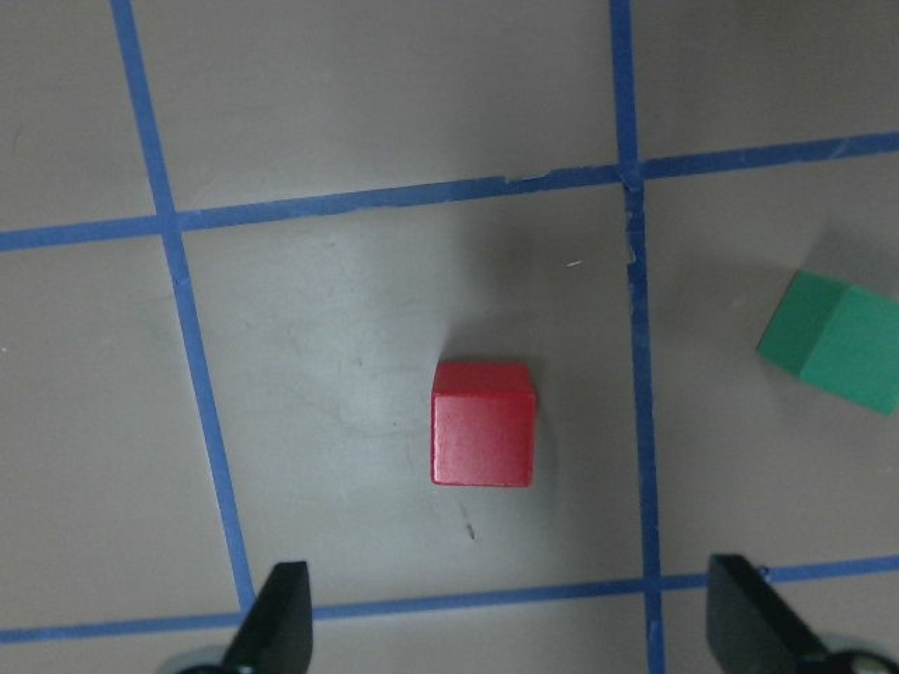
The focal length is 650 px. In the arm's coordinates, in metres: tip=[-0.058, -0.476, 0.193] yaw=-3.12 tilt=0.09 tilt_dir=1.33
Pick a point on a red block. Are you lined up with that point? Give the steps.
Red block: pixel (482, 400)
Spot straight below the gripper: (489, 399)
Gap right in the image ~ -0.003 m
Gap up in the image ~ 0.000 m
Image right, in the arm's axes = (cos(yaw), sin(yaw)) = (cos(-3.12), sin(-3.12)) = (-1.000, -0.022)
Image up, in the arm's axes = (-sin(yaw), cos(yaw)) = (0.022, -1.000)
Move = gap right * image right + gap up * image up = -0.003 * (-1.000, -0.022) + 0.000 * (0.022, -1.000) = (0.003, 0.000) m
Goal = tip + move = (-0.058, -0.476) + (0.003, 0.000) = (-0.055, -0.476) m
Distance to move = sqrt(0.003**2 + 0.000**2) = 0.003 m
Lined up (within 0.02 m)? 0.003 < 0.02, so yes
